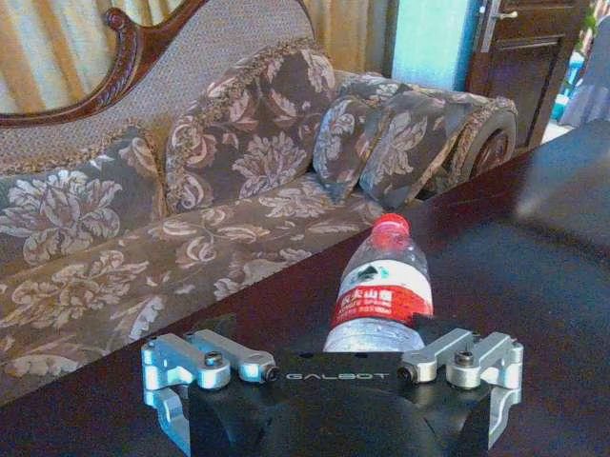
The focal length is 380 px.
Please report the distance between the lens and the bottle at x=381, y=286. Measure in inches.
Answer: 8.9in
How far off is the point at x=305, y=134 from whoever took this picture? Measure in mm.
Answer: 1381mm
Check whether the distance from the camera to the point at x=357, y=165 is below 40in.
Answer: no
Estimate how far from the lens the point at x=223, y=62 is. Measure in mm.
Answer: 1341mm
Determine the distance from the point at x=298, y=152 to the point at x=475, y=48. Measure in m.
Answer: 1.133m
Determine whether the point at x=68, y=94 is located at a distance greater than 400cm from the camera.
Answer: no
